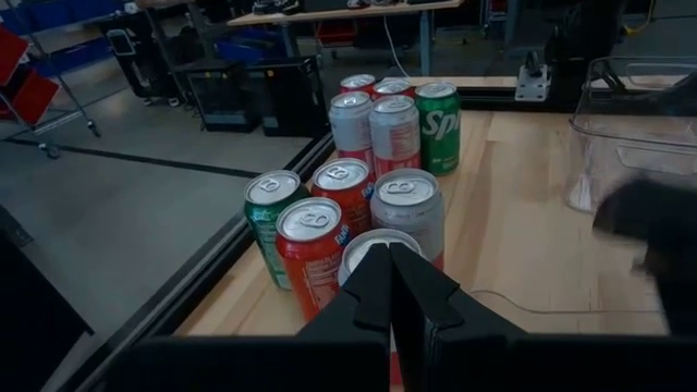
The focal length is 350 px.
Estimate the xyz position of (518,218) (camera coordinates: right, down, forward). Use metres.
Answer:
(0.204, 0.023, 0.426)

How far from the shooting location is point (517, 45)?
3.44 metres

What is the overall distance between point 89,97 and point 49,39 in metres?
0.77

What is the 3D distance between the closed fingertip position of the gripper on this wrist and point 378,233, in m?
0.15

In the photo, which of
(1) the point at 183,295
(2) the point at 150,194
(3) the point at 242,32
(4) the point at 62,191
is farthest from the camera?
(3) the point at 242,32

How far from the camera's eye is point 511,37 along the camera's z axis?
3.45 meters

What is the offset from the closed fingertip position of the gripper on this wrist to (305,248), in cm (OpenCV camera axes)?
(-4.5, 1.9, 16.3)

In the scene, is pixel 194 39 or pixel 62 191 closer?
pixel 62 191

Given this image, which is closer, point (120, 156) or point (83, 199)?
point (83, 199)

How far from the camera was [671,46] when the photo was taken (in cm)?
263.5

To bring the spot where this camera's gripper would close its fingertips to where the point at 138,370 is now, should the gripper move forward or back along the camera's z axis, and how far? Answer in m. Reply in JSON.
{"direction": "back", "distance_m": 0.074}

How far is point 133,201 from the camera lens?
7.552ft

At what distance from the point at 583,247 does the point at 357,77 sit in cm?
38.7

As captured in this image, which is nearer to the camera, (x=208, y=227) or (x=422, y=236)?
(x=422, y=236)

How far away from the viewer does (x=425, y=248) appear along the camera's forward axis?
29.9 cm

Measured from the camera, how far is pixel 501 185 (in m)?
0.48

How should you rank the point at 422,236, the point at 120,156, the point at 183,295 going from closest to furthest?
the point at 422,236
the point at 183,295
the point at 120,156

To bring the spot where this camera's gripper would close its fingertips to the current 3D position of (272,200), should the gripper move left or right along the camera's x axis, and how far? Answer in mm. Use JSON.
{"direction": "left", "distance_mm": 81}

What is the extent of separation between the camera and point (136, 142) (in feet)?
10.29

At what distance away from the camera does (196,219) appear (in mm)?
2029

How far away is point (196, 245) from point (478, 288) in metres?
1.76

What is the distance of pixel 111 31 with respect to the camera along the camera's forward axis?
348.5cm

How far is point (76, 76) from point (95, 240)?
3435 mm

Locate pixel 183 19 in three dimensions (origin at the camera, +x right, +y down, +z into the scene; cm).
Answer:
(-177.0, -190.5, 369.5)

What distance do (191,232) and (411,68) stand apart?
2.24 metres

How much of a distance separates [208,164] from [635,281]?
2616 millimetres

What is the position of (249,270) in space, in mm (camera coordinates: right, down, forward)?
(-122, 86, 425)
